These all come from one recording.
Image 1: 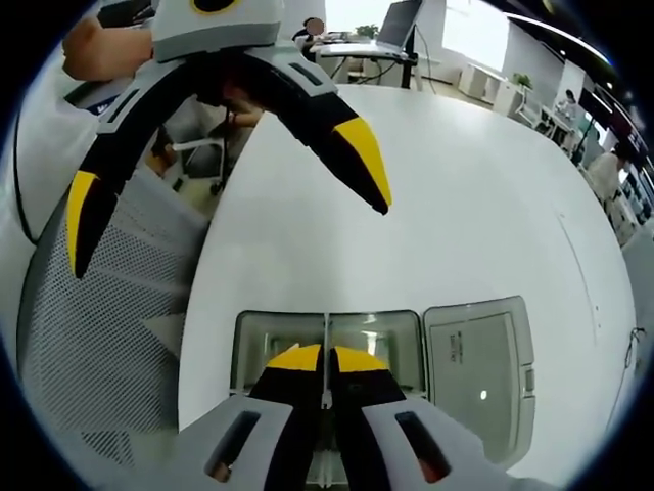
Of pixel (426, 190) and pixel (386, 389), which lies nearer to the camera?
Pixel (386, 389).
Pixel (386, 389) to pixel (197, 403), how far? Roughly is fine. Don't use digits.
Seven inches.
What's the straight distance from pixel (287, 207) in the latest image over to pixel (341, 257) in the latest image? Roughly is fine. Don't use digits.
Three inches.
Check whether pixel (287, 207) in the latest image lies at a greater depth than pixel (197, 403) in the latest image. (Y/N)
Y.
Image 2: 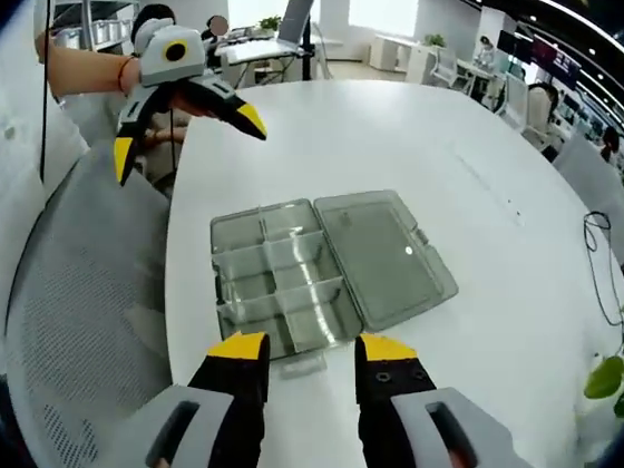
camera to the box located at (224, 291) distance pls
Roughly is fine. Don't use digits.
Eight inches.
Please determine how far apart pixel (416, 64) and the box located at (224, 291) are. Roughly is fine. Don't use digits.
One hundred sixty-two inches.
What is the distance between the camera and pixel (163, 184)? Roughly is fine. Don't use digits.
Thirty-five inches.
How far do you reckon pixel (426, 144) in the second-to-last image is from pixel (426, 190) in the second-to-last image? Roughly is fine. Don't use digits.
Five inches.
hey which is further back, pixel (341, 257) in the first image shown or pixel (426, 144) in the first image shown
Pixel (426, 144) in the first image shown.
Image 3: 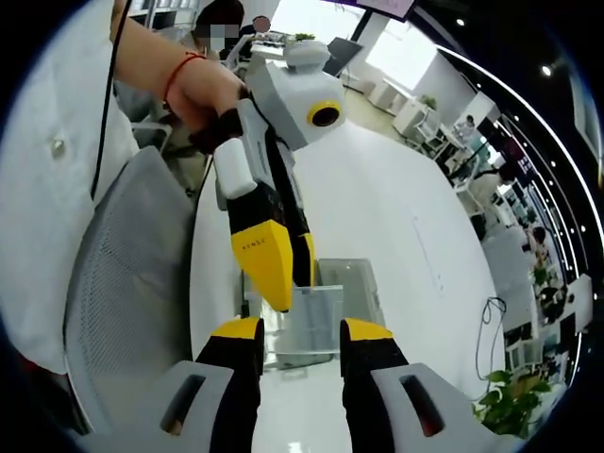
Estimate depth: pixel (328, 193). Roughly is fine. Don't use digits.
Eighteen inches.
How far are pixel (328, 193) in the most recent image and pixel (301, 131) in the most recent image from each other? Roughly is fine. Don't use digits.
Thirteen inches.
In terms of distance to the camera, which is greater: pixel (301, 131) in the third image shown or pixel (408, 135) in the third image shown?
Pixel (408, 135) in the third image shown.
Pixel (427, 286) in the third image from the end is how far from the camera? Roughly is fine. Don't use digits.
Seven inches.
